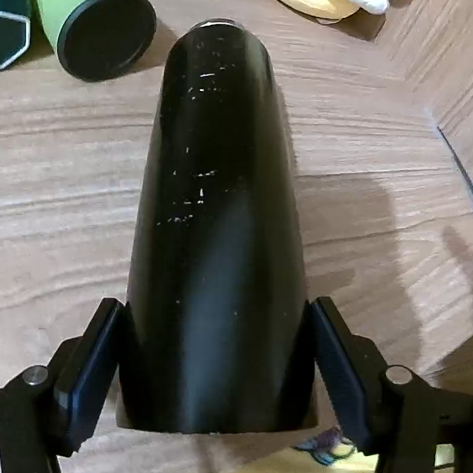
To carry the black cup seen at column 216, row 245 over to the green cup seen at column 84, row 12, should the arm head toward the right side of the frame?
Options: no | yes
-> no
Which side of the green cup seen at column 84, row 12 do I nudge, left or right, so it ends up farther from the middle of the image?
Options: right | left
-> right
